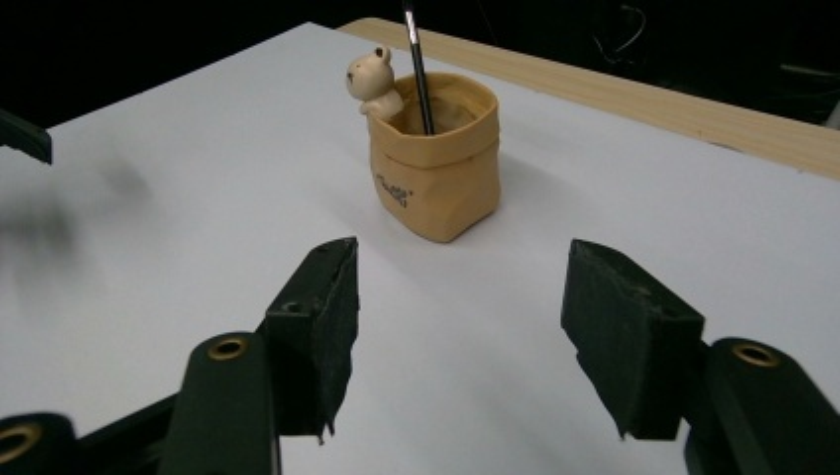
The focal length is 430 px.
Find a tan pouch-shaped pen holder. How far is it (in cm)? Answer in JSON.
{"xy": [436, 165], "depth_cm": 22.6}
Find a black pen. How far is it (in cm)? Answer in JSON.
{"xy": [417, 58], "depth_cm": 25.9}
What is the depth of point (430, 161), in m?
0.225
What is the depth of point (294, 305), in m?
0.071
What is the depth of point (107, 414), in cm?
21.9
